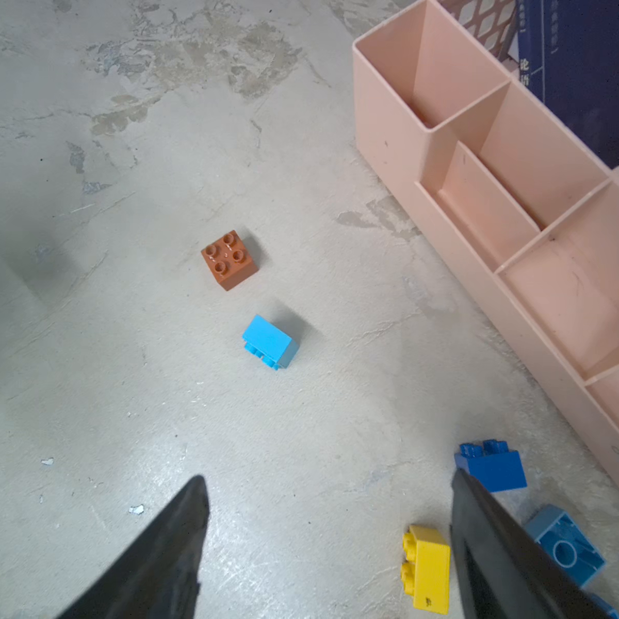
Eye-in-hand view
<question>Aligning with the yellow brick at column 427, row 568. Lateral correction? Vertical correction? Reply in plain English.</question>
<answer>Adjust 5.5 centimeters right and 12.6 centimeters down.</answer>
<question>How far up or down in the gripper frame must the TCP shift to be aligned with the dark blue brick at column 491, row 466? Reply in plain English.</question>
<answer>Move the gripper 8.6 centimeters down.</answer>
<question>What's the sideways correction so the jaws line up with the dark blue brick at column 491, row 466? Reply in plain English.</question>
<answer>It comes to 9.6 centimeters right.</answer>
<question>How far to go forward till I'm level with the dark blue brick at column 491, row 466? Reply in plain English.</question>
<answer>8.6 centimeters in the pointing direction.</answer>
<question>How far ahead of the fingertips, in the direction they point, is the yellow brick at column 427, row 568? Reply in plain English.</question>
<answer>Around 5.3 centimeters to go.</answer>
